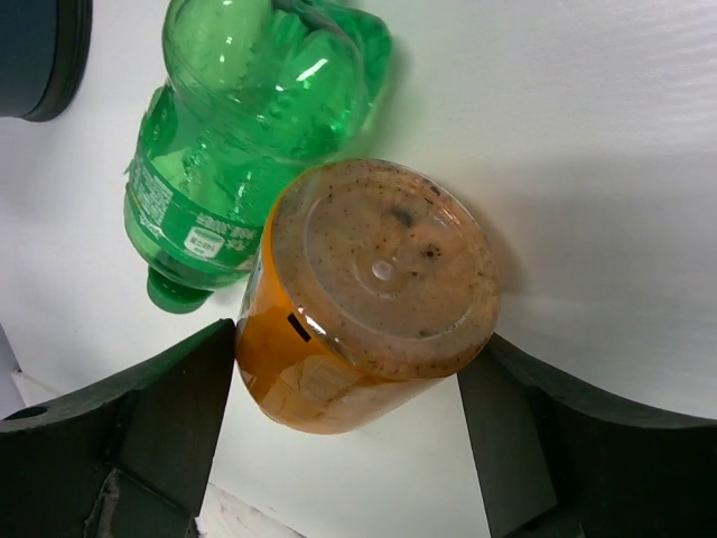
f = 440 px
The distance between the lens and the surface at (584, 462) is 63 mm.
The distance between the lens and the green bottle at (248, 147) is 124 mm.
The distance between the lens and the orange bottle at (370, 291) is 97 mm.
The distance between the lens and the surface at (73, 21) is 226 mm.
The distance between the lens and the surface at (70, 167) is 296 mm.
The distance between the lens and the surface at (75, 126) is 273 mm.
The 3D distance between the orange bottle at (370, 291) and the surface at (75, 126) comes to 269 mm.
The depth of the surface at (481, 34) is 125 mm.
